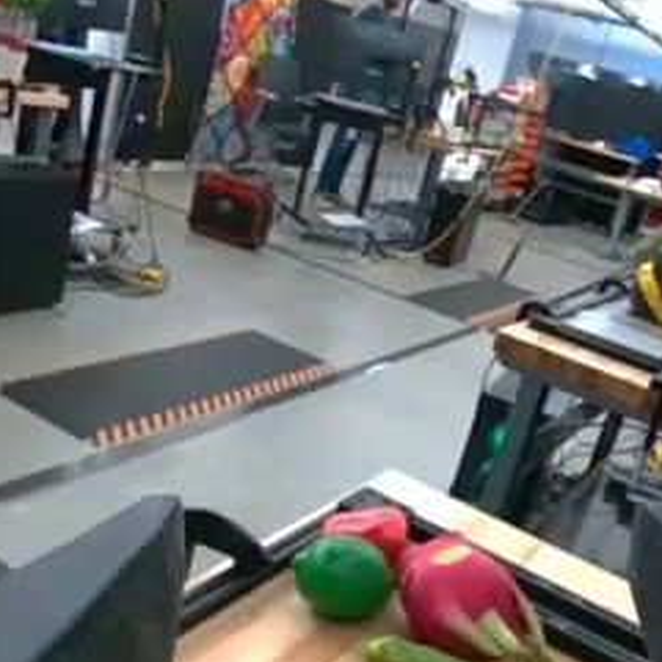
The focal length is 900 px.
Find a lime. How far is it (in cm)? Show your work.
Position in the image: (343, 569)
Endpoints: (296, 577), (390, 577)
Span in the image = 390 - 296 = 94 px
Actual span ≈ 7.7 cm
Distance = focal length * actual span / span in the image = 900 * 7.7 / 94 = 73.7 cm
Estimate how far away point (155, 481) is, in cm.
261.4
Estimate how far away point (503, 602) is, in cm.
69.9
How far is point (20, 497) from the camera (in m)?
2.358
